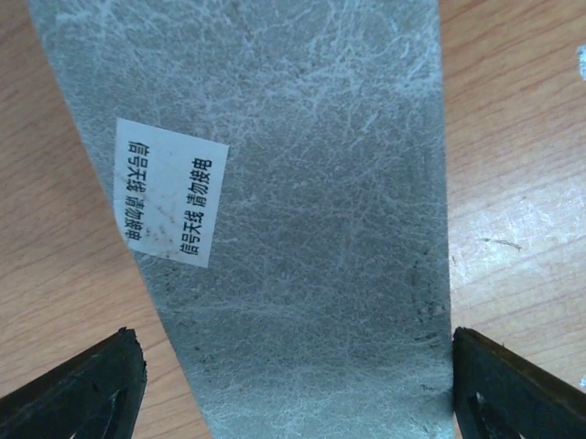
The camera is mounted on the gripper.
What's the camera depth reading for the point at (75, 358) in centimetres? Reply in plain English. About 7.4 cm.
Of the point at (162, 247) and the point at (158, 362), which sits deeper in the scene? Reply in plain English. The point at (158, 362) is deeper.
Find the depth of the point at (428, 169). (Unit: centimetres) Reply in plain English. Somewhere near 6.5 cm.
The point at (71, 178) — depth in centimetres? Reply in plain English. It's 10.8 cm away.
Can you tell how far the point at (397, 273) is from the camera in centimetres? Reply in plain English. Depth: 7.3 cm.
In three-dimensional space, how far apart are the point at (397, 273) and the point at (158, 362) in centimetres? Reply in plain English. I'd say 10.5 cm.
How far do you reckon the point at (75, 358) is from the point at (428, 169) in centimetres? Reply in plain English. Best guess: 8.0 cm.
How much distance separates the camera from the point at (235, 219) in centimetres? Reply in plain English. Around 7.0 cm.
